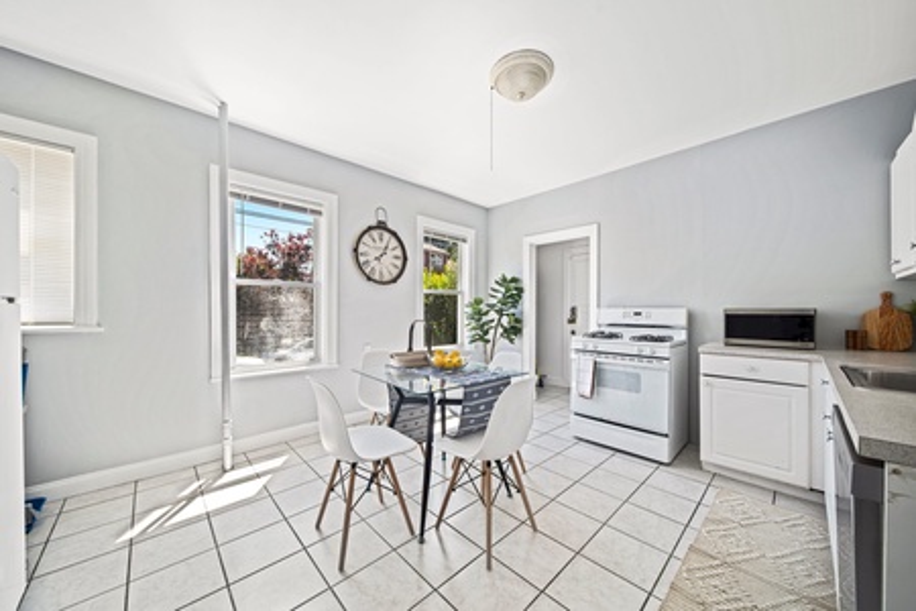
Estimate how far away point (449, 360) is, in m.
2.340
